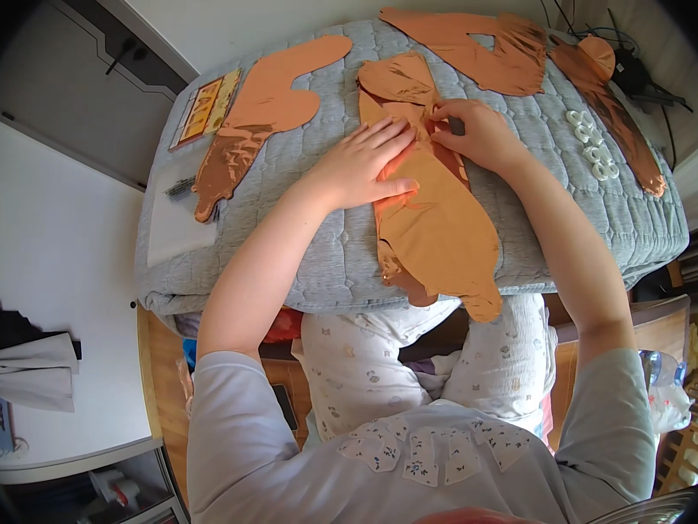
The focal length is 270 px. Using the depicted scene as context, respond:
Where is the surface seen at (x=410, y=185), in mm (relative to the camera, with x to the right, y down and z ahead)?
(74, -94, 311)

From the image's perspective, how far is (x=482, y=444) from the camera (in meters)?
0.25

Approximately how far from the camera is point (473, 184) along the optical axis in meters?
0.31

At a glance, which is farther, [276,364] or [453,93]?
[276,364]

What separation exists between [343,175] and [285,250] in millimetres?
114

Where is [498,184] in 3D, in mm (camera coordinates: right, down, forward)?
(194, -103, 300)

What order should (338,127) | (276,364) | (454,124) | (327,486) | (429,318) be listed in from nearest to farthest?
(327,486) < (454,124) < (338,127) < (429,318) < (276,364)

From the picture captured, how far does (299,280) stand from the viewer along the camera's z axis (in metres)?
0.34

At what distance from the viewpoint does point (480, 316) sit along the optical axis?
26.0cm

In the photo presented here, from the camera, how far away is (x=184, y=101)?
49.5 centimetres

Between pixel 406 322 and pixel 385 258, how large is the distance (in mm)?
228

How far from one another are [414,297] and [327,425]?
0.34m

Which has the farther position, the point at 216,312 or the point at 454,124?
the point at 454,124

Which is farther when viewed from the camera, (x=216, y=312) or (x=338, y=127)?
(x=338, y=127)

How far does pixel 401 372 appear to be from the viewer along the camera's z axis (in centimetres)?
50.2

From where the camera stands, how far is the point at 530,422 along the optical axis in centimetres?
38.7

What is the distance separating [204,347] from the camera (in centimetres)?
29.3

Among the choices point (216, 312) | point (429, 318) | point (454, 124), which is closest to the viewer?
point (216, 312)

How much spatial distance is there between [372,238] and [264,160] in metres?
0.22

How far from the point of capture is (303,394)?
2.150 feet

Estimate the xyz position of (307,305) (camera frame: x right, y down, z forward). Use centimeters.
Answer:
(-6.5, 6.8, 41.5)

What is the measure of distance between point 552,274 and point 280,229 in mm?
334

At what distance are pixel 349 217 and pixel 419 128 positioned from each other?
0.544 ft
